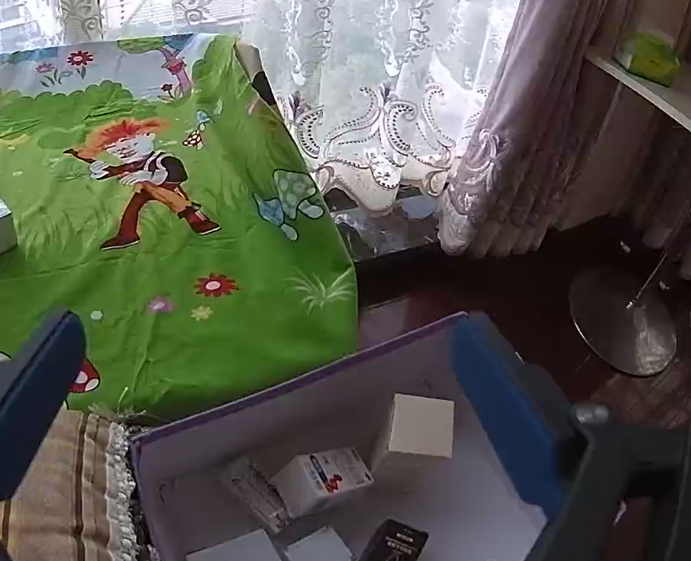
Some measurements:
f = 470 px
Prompt: Pixel (144, 552) or pixel (290, 38), which one's closer? Answer in a sentence.
Response: The nearer to the camera, of pixel (290, 38) and pixel (144, 552), is pixel (144, 552).

Prompt: Figure out whether pixel (657, 327) or pixel (362, 355) is nearer the camera. Answer in a sentence.
Response: Looking at pixel (362, 355) and pixel (657, 327), the camera sits closer to pixel (362, 355).

Prompt: Camera-wise, pixel (540, 281) or pixel (182, 265), which is closer? Answer in a sentence.
Response: Comparing pixel (540, 281) with pixel (182, 265), the nearer to the camera is pixel (182, 265).

Prompt: Distance of pixel (530, 348) from the lens? Answer in a sentence.
Response: The camera's distance to pixel (530, 348) comes out to 1.203 m.

